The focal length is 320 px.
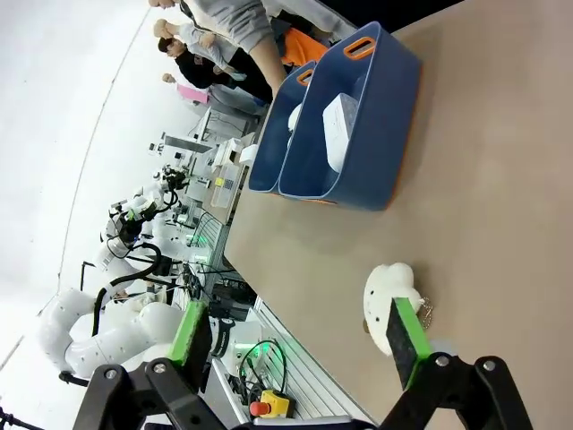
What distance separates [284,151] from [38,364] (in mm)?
4482

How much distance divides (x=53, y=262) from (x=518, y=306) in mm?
5786

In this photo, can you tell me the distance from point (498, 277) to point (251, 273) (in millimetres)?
656

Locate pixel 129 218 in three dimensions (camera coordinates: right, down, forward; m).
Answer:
(-0.529, -0.012, 1.001)

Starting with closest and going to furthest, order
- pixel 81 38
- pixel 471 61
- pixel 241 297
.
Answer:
pixel 471 61 → pixel 241 297 → pixel 81 38

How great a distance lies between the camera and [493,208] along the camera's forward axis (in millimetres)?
281

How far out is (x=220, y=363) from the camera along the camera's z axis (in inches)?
46.60

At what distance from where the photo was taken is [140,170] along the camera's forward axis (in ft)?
16.246

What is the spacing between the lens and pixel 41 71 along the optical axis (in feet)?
13.073

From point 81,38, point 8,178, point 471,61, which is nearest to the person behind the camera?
point 471,61

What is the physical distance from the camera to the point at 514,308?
0.232 metres

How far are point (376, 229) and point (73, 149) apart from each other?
5.530 m

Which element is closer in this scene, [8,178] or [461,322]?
[461,322]

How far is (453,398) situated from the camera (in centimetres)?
9.2

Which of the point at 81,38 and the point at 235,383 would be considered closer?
the point at 235,383

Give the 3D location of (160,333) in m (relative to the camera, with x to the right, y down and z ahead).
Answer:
(-0.361, 0.318, 0.840)

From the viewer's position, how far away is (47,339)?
2.350 feet

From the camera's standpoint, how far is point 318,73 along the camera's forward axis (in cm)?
55.9

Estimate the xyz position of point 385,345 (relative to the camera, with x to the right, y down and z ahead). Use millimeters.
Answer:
(105, 132, 321)

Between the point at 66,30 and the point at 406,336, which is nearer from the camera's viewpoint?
the point at 406,336

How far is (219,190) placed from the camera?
86.02 inches

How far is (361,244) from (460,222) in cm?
17.2

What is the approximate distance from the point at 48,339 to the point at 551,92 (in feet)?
3.851
